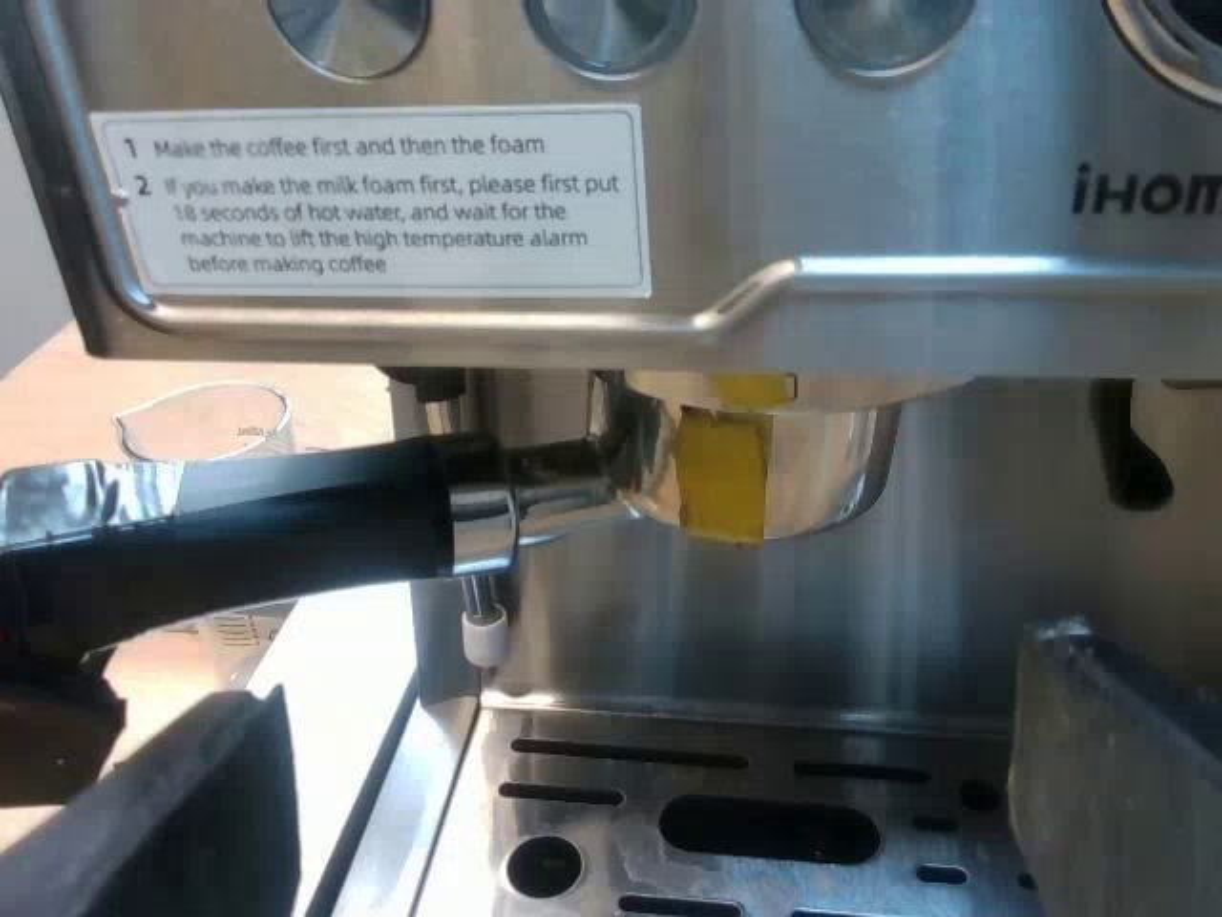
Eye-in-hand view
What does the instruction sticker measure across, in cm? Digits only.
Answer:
2.5
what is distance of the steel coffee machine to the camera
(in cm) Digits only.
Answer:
14.5
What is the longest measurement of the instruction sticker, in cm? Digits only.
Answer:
6.9
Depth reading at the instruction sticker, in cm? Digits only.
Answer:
15.0
